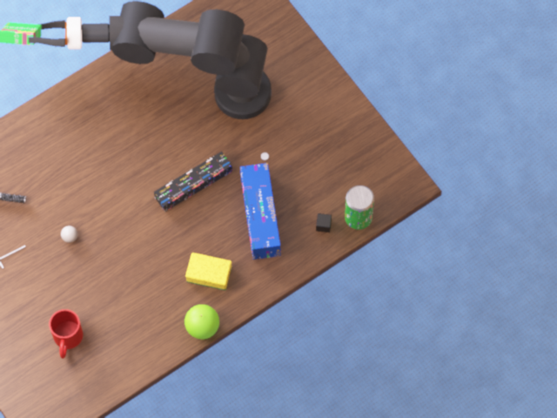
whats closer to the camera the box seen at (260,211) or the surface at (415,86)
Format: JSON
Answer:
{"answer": "box seen at (260,211)"}
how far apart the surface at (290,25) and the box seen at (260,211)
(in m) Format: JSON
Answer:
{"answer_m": 0.54}
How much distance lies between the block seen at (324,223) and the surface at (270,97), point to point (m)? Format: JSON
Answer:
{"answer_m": 0.37}
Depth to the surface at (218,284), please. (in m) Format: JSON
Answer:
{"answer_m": 4.46}
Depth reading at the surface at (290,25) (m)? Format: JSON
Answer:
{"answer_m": 4.77}
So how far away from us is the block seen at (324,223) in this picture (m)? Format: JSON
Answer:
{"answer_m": 4.52}
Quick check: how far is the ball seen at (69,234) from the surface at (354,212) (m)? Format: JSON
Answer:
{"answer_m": 0.68}
